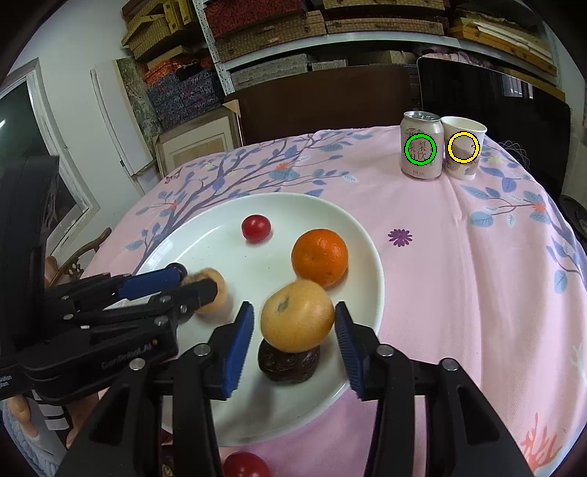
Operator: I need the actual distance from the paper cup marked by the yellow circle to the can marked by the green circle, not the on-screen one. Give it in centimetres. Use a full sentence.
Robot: As the crow flies, the paper cup marked by the yellow circle to the can marked by the green circle is 6.7 cm.
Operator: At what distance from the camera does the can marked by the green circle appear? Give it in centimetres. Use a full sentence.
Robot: From the lens, the can marked by the green circle is about 24.3 cm away.
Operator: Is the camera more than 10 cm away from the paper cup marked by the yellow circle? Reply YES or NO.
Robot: YES
